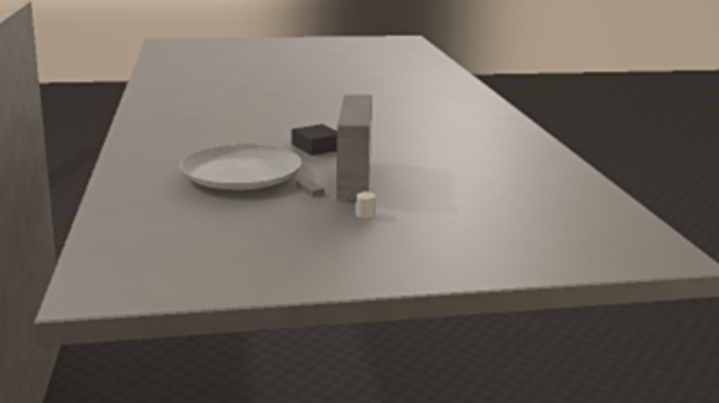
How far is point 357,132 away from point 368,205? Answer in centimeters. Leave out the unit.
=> 10.5
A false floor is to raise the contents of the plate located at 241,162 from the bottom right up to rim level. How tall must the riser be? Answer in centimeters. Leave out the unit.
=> 1.7
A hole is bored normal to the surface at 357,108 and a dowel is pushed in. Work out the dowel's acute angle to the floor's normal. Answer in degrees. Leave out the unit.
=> 0
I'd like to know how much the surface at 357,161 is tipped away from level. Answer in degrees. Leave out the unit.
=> 90
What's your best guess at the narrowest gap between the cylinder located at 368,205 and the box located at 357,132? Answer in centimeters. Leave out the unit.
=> 3.6
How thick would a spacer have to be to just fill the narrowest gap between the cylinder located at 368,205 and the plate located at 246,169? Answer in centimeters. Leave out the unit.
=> 13.4
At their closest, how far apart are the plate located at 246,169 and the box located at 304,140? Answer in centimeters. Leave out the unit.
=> 5.3
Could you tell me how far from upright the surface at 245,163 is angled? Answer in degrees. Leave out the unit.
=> 88
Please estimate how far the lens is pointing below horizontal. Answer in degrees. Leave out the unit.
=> 22
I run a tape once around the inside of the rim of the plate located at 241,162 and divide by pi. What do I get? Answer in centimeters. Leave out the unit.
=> 17.8
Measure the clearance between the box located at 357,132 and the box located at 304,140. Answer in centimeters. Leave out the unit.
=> 4.8
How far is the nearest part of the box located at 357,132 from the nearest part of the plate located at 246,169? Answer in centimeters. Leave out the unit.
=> 5.9
